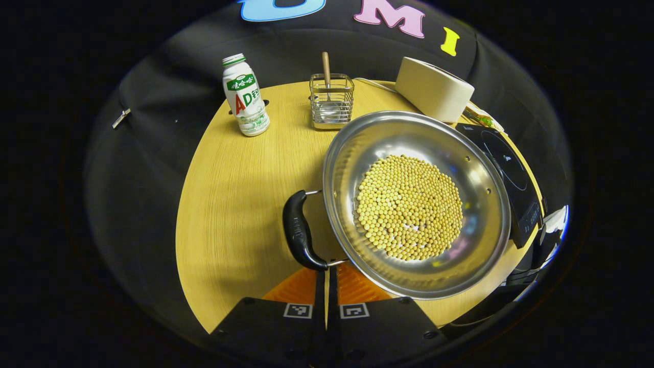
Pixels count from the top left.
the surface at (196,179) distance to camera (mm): 228
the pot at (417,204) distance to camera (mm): 205
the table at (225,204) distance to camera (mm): 209
